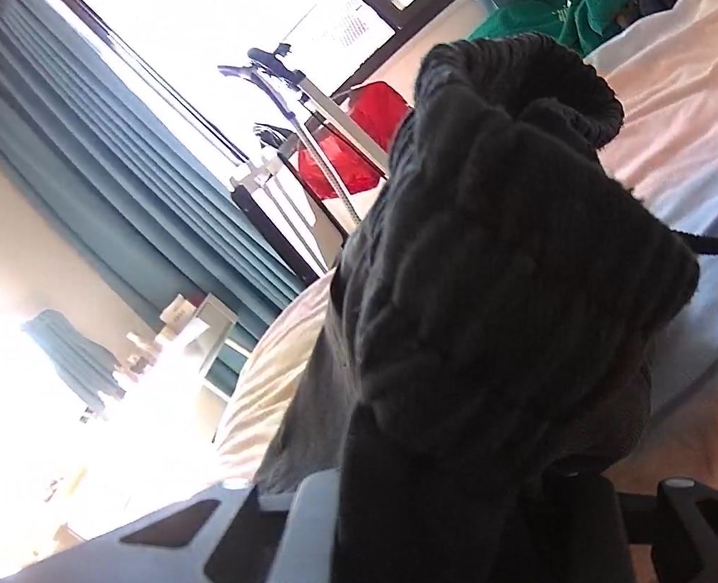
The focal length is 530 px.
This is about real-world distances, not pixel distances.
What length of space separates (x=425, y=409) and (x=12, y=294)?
2370mm

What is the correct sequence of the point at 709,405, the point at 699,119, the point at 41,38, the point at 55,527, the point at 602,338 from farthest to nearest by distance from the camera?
the point at 41,38
the point at 55,527
the point at 699,119
the point at 709,405
the point at 602,338

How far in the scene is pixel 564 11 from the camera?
132.7cm

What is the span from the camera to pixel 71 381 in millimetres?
1858

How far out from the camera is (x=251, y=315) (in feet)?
7.398

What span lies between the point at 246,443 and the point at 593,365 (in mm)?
676

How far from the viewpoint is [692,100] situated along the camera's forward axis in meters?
0.415

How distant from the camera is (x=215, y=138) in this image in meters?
2.161

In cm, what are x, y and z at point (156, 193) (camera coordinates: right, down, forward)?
(-85.7, -41.0, 210.4)

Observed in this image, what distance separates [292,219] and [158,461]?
849mm

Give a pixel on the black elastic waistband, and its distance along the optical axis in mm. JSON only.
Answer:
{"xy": [500, 250], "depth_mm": 63}

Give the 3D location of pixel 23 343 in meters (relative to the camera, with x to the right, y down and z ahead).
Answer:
(-1.338, 0.177, 1.799)

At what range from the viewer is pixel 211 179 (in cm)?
200.8

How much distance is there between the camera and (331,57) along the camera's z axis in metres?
1.970

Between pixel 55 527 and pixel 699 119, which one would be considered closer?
pixel 699 119

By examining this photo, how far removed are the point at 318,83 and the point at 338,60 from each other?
0.406 ft

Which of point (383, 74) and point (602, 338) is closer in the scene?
point (602, 338)

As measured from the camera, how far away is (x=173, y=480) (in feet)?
5.008
